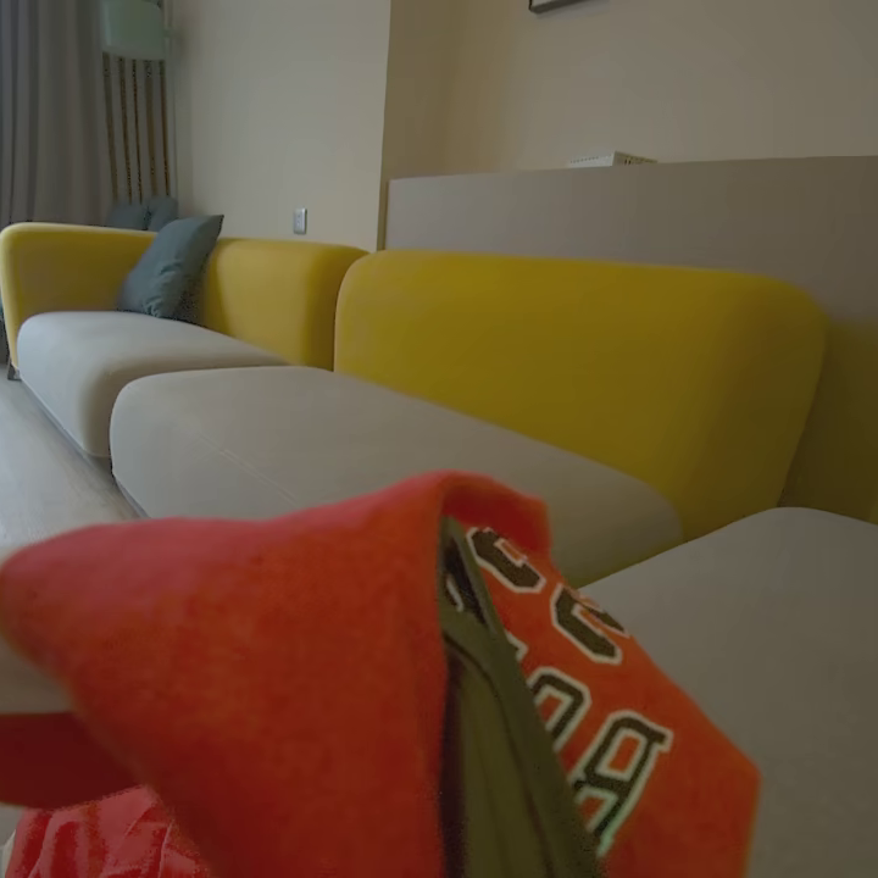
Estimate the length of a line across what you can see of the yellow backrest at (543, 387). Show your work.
True size: about 109.0 cm
Endpoints: (335, 367), (805, 414)
Size in pixels = sqrt((805 - 335)^2 + (414 - 367)^2) = 472 px
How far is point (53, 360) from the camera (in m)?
1.776
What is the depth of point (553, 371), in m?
1.149
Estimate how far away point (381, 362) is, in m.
1.520
